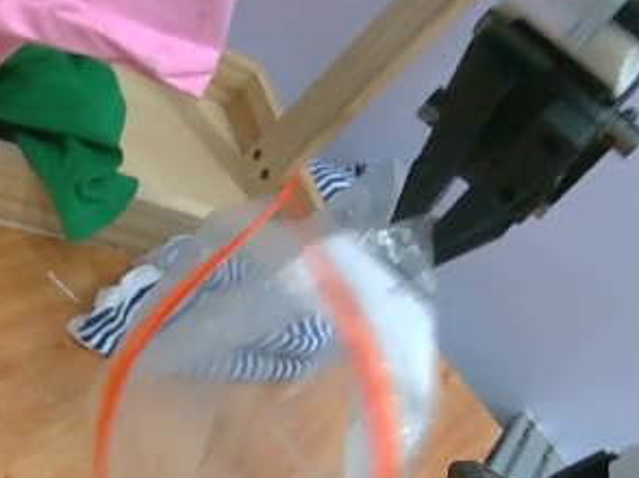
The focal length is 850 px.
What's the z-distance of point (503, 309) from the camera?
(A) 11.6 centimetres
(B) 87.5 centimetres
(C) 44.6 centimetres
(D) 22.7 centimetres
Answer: (B)
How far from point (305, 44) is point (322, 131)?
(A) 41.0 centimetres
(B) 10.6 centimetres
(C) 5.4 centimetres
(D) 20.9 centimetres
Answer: (D)
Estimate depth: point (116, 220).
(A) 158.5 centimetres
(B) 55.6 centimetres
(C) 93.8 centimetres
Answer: (B)
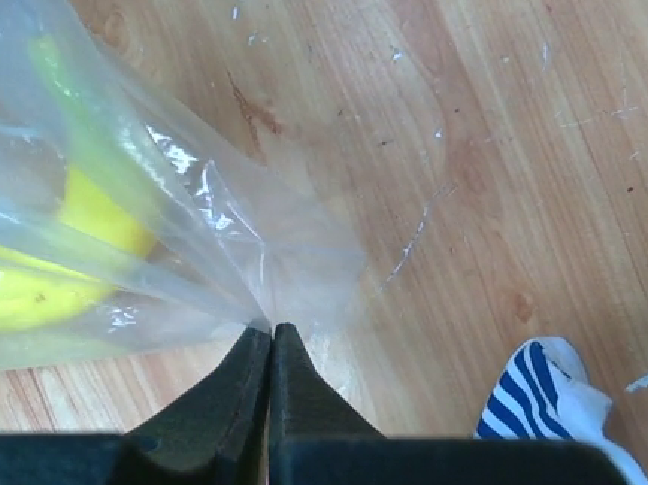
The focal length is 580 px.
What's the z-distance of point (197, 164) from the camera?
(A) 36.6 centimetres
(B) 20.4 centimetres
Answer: (B)
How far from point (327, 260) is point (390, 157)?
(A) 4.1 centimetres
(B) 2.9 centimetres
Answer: (A)
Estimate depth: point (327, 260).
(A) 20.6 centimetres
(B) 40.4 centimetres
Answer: (A)
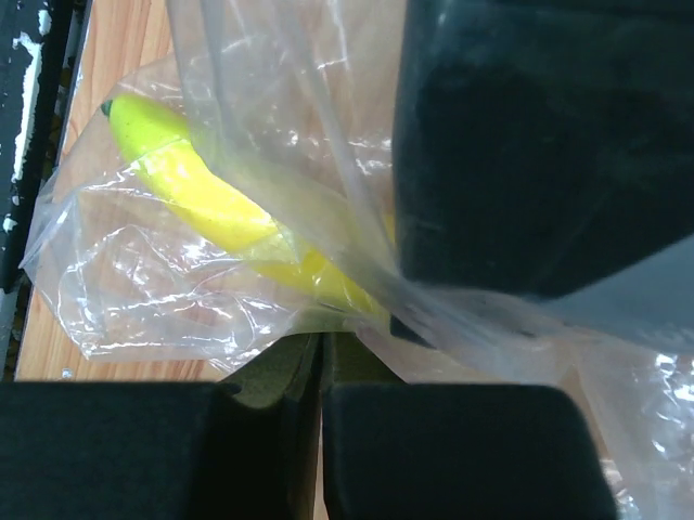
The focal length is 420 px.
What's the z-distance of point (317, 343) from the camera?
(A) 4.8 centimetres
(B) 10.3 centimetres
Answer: (B)
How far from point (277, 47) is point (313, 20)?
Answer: 1.5 centimetres
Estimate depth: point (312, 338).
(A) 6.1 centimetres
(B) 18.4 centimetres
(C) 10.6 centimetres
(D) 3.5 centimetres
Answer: (C)
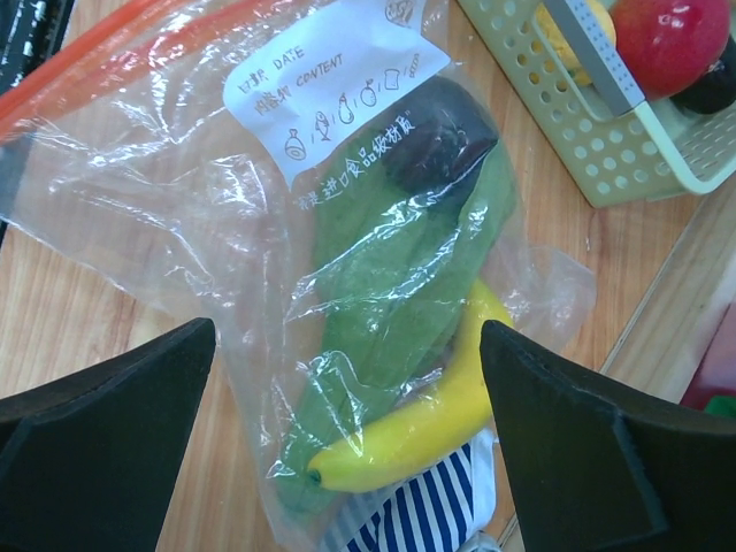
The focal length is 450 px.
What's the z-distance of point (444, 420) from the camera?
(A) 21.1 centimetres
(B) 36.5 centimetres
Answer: (A)
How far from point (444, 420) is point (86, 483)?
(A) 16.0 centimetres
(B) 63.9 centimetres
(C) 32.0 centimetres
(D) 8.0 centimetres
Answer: (A)
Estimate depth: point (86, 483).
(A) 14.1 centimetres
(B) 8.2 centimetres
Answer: (B)
